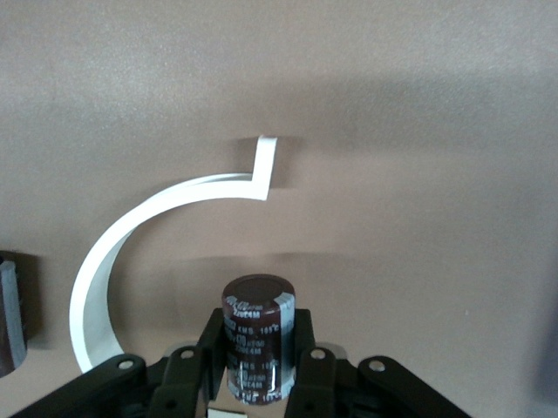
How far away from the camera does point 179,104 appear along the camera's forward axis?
152 millimetres

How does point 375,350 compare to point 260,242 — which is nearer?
point 260,242

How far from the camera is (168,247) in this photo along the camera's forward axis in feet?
0.572

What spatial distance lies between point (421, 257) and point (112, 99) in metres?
0.170

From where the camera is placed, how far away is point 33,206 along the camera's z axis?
0.167 m

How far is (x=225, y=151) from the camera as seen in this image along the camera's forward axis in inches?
6.25

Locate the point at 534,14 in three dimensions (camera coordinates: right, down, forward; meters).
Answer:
(0.106, -0.084, 0.142)

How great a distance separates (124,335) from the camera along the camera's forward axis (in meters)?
0.192

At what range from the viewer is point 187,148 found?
0.158 metres

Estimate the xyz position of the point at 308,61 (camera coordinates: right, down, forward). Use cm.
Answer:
(1.2, -6.6, 14.7)

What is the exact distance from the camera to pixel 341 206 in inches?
6.63

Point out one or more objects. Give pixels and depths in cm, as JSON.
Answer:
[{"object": "electrolytic capacitor", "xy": [256, 335], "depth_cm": 12.5}]

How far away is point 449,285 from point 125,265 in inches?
6.86

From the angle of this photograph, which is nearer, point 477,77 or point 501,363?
point 477,77

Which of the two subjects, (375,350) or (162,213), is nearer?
(162,213)

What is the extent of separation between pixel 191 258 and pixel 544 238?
185 mm

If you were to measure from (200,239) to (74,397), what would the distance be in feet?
0.294

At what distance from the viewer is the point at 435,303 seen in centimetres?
18.7
